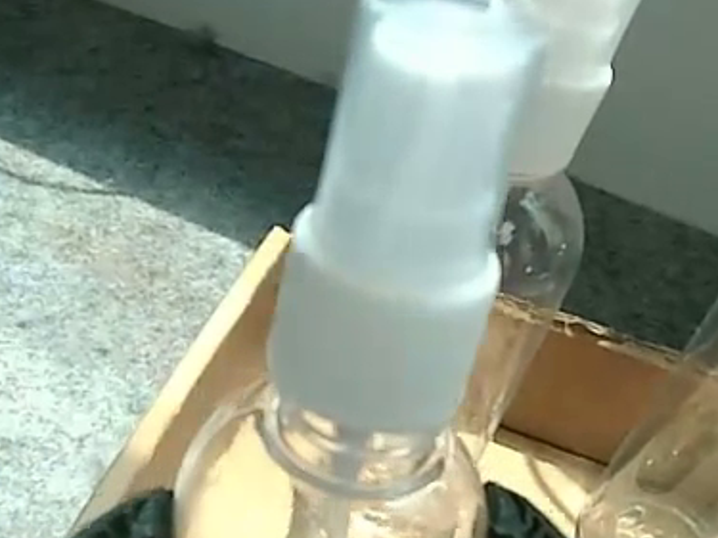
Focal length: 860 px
pixel (665, 391) camera depth: 0.201 m
pixel (711, 460) depth from viewpoint: 0.184 m
pixel (205, 182) observed depth: 0.306 m
camera range to pixel (288, 18): 0.368 m
